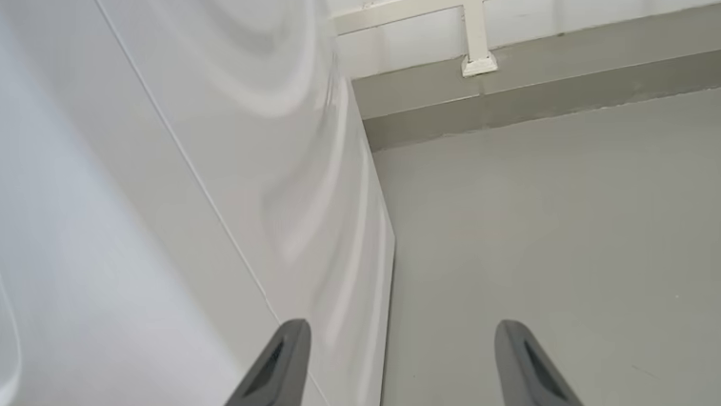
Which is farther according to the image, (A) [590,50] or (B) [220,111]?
(A) [590,50]

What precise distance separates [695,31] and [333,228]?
872 millimetres

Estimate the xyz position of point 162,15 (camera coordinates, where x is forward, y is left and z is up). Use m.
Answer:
(0.232, 0.092, 0.086)

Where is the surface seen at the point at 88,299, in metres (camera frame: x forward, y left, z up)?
(0.222, 0.128, -0.046)

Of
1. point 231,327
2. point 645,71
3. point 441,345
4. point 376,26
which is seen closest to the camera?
point 231,327

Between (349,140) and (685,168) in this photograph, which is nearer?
(349,140)

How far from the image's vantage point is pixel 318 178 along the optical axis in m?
0.412

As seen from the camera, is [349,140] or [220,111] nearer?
[220,111]

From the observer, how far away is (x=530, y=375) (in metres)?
0.085

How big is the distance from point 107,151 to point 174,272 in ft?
0.189

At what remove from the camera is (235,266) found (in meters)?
0.257

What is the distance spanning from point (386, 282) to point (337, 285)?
20.5 cm

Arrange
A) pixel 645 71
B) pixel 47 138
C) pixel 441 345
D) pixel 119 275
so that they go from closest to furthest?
pixel 47 138
pixel 119 275
pixel 441 345
pixel 645 71

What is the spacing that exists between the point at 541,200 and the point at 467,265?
172mm

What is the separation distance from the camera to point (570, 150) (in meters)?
0.799

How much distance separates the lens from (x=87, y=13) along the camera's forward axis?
0.187 metres

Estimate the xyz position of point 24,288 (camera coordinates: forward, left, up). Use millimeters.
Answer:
(221, 157, -40)

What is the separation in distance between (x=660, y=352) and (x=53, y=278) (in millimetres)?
524

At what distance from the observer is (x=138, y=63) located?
21.0cm

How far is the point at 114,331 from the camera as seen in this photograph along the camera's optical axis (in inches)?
9.21

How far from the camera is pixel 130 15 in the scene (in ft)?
0.690

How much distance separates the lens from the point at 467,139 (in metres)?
0.925

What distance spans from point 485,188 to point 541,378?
2.345ft
